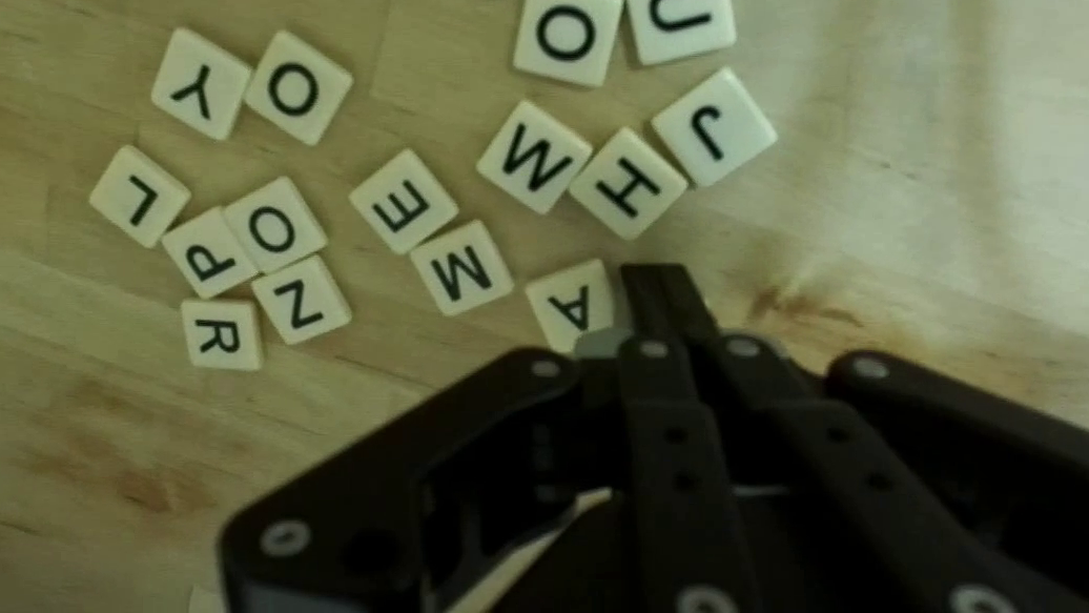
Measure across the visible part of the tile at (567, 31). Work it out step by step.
Actual size ≈ 1.9 cm
Endpoints: (520, 21), (614, 42)
Size in the image = √((614 - 520)² + (42 - 21)²) = 96 px
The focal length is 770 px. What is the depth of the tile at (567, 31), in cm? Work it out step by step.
Distance = focal length · actual size / size in the image = 770 · 1.9 / 96 = 15.2 cm
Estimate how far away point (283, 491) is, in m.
0.093
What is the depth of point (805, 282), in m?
0.170
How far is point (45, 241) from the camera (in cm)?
19.6
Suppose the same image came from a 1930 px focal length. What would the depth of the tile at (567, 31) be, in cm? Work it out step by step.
Distance = focal length · actual size / size in the image = 1930 · 1.9 / 96 = 38.2 cm
